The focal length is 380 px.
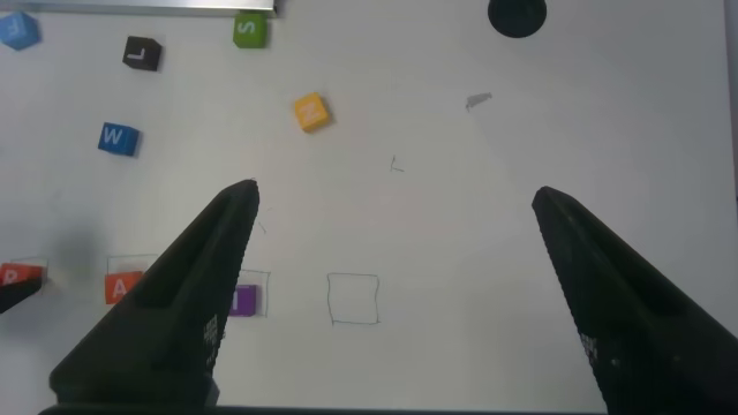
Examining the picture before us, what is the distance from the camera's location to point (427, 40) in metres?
0.386

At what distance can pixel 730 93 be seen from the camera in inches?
14.22

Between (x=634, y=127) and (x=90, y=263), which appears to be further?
(x=90, y=263)

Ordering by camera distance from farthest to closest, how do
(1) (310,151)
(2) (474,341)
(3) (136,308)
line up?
(1) (310,151)
(2) (474,341)
(3) (136,308)

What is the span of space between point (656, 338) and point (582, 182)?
333mm

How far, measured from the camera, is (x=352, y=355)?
1.186ft

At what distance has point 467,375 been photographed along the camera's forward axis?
353 mm

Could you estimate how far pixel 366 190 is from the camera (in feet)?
1.232

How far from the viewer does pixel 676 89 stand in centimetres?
36.5

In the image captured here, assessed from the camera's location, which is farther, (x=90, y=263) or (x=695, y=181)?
(x=90, y=263)

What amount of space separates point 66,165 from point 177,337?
0.439 metres

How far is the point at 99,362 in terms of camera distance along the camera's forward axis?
0.221 feet

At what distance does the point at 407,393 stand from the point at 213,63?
1.284 ft

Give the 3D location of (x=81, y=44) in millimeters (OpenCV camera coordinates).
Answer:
(-317, -187, 412)

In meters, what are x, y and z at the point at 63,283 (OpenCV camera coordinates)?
(-0.316, 0.075, 0.388)

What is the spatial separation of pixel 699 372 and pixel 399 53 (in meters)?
0.376

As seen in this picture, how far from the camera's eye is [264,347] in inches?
14.47

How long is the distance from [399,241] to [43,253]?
1.233 feet

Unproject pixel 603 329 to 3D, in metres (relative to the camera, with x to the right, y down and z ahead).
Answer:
(0.056, 0.028, 0.088)

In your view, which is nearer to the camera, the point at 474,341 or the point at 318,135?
the point at 474,341

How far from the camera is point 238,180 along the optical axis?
15.19 inches

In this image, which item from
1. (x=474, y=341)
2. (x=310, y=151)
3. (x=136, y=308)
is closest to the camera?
(x=136, y=308)

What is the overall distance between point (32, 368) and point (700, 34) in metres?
0.754
